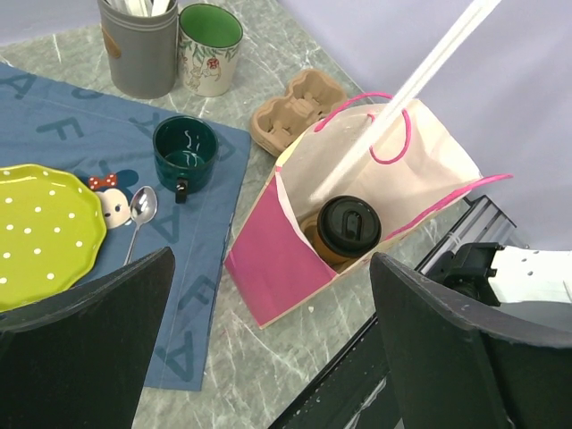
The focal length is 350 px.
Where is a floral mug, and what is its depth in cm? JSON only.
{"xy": [210, 48], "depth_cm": 54.4}
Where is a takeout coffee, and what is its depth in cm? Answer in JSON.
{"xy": [349, 228], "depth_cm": 46.1}
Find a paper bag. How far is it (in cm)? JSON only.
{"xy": [268, 268], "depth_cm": 37.4}
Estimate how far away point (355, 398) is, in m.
0.494
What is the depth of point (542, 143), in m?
0.618
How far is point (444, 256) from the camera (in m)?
0.651
